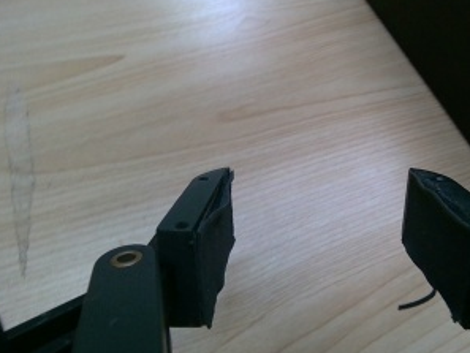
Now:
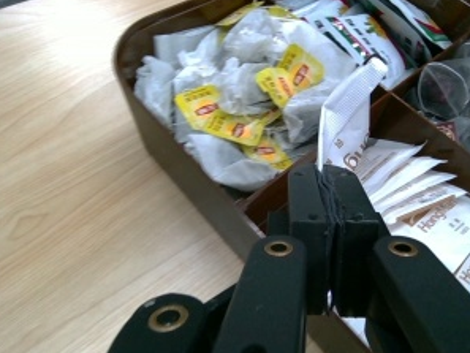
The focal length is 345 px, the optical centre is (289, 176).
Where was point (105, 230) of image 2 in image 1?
[320, 49]
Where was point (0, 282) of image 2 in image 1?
[226, 59]
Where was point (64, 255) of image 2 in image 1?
[281, 57]
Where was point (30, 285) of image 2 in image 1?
[250, 70]
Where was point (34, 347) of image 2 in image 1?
[249, 117]
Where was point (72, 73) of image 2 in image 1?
out of view
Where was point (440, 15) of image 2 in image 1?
out of view
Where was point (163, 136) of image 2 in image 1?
out of view
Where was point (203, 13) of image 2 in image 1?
out of view
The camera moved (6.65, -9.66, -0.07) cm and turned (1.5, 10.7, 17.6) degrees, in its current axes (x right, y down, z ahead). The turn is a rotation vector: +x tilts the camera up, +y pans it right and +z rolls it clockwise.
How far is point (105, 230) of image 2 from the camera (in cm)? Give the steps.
In image 1: (320, 49)
Lens distortion: small
Without the rotation = (320, 49) rotated by (-1.5, -10.7, -17.6) degrees = (218, 64)
Shift in y = 64 - 230 = -166 px
Pixels from centre = 64 - 176 = -112 px
Depth = (focal length × move down - pixels from centre × move ahead) / shift = (345 × (-9.66) - (-112) × (-0.07)) / (-166) = (-3332.7 - 7.84) / (-166) = -3340.54 / (-166) = 20.1 cm
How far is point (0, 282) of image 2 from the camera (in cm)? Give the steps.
In image 1: (226, 59)
Lens distortion: small
Without the rotation = (226, 59) rotated by (-1.5, -10.7, -17.6) degrees = (124, 98)
Shift in y = 98 - 282 = -184 px
Pixels from centre = 98 - 176 = -78 px
Depth = (focal length × move down - pixels from centre × move ahead) / shift = (345 × (-9.66) - (-78) × (-0.07)) / (-184) = (-3332.7 - 5.46) / (-184) = -3338.16 / (-184) = 18.1 cm
